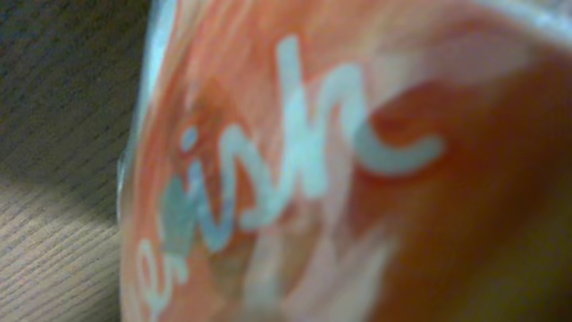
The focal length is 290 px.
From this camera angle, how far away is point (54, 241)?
103 mm

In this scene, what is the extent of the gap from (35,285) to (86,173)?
6.5cm

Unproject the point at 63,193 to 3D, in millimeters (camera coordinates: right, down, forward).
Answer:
(-73, 10, 93)

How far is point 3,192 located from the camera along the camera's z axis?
3.59 inches

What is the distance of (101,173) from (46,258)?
0.161ft

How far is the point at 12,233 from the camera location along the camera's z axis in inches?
3.94

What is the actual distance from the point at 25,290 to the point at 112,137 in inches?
3.43

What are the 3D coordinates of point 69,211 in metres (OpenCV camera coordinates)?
(-0.074, 0.017, 0.096)

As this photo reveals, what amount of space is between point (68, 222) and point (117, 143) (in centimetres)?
3.9

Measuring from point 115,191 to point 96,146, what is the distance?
16mm

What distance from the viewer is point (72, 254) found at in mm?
107

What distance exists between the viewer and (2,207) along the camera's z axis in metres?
0.094

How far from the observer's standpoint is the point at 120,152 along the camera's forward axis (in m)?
0.086

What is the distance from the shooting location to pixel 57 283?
0.378ft

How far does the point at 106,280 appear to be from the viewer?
0.115m

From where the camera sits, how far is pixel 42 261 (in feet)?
0.354

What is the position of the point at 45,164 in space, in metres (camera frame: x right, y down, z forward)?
(-0.074, 0.001, 0.087)
